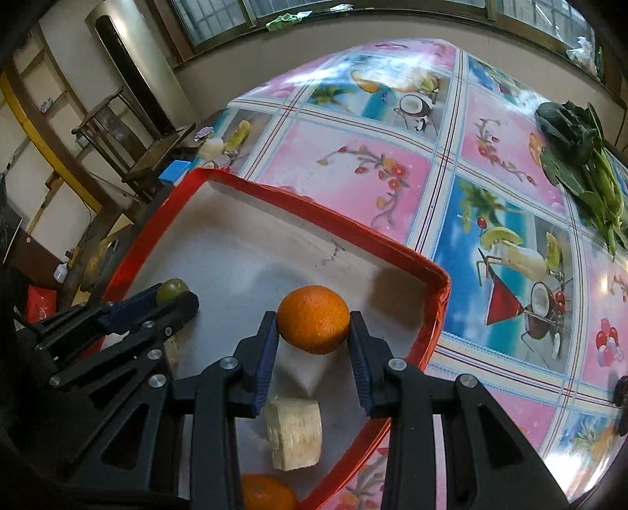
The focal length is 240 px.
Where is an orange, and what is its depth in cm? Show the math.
Location: (313, 316)
Edge pixels: (299, 348), (329, 289)
Size in the image = sqrt((329 - 299)^2 + (348 - 289)^2) = 66 px
Real size ≈ 3.0 cm
Distance from the camera = focal length * real size / size in the image = 240 * 3.0 / 66 = 10.9 cm
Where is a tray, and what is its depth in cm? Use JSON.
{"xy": [243, 243], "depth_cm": 15.6}
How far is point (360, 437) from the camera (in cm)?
8.5
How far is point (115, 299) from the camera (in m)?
0.14
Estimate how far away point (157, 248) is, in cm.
16.1
